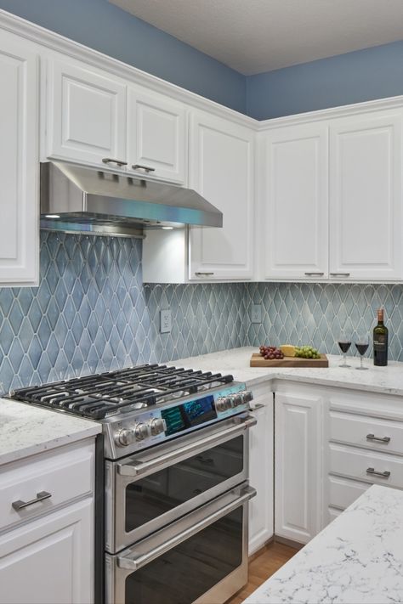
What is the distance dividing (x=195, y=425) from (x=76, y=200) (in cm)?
99

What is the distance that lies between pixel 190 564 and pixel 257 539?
71 centimetres

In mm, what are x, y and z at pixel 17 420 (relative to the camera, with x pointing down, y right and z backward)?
(413, -643, -1952)

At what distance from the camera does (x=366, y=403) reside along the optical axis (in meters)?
2.69

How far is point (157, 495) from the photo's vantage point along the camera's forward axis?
208cm

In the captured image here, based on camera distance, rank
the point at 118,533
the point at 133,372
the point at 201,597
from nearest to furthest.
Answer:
the point at 118,533 < the point at 201,597 < the point at 133,372

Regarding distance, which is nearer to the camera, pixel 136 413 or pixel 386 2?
pixel 136 413

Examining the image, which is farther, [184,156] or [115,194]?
[184,156]

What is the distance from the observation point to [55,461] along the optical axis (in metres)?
1.79

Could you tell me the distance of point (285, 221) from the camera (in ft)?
10.8

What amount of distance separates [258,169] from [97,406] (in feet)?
6.24

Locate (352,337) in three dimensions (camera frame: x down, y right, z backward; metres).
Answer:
(0.22, 0.92, -3.39)

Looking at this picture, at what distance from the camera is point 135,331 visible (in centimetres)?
296

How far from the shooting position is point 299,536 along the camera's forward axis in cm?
292

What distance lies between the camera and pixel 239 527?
100 inches

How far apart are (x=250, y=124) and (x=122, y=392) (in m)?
1.82

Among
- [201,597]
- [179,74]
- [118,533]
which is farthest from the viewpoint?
[179,74]

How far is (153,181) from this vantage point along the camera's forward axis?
2580 millimetres

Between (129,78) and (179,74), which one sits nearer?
(129,78)

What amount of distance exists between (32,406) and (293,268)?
1750 mm

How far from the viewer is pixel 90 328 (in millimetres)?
2697

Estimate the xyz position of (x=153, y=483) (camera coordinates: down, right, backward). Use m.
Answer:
(0.67, -0.18, -2.05)

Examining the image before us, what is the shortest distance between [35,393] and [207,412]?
0.70 meters
